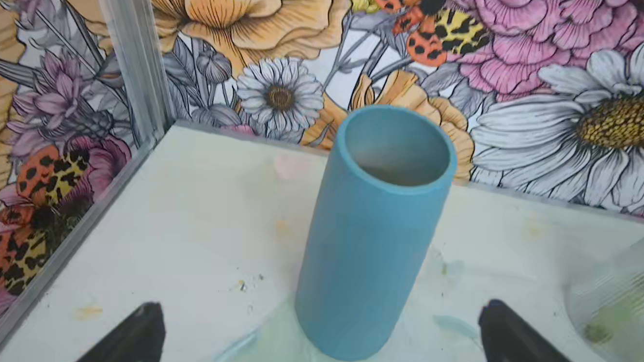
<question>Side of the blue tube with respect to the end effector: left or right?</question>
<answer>right</answer>
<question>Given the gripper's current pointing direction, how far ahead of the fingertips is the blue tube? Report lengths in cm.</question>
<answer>7.8</answer>
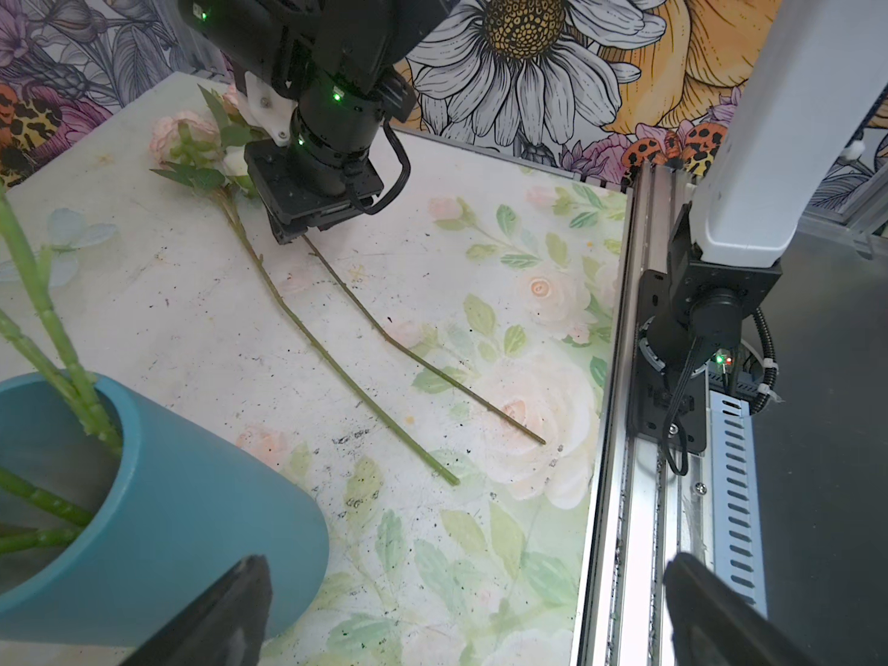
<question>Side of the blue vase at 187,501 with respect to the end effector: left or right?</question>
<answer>left</answer>
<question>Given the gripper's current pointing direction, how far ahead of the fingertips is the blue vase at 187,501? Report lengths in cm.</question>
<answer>4.5</answer>
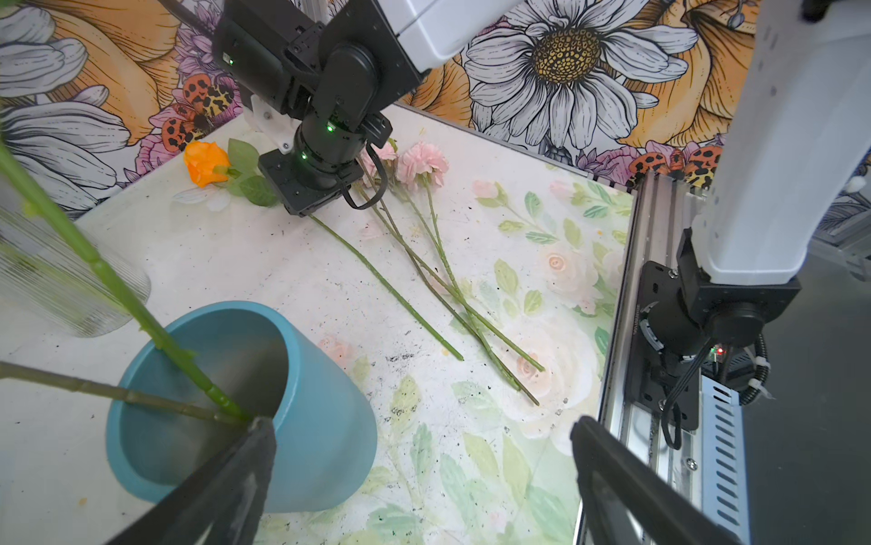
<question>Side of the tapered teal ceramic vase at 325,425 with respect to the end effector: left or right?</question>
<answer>left</answer>
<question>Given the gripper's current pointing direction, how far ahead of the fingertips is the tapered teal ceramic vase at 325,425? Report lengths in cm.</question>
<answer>3.9</answer>
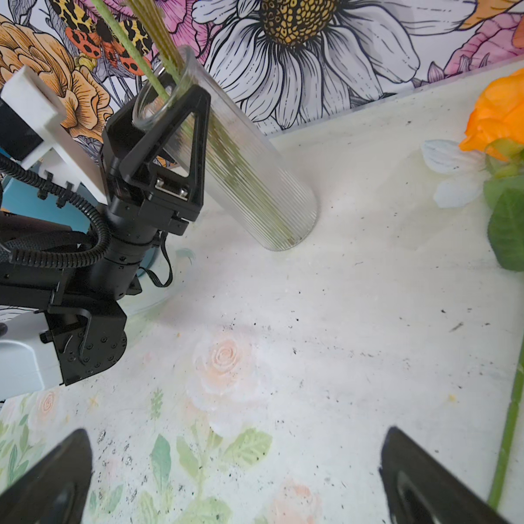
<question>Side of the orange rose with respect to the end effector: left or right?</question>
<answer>right</answer>
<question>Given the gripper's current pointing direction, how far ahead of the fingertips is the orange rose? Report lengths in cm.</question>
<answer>19.3</answer>
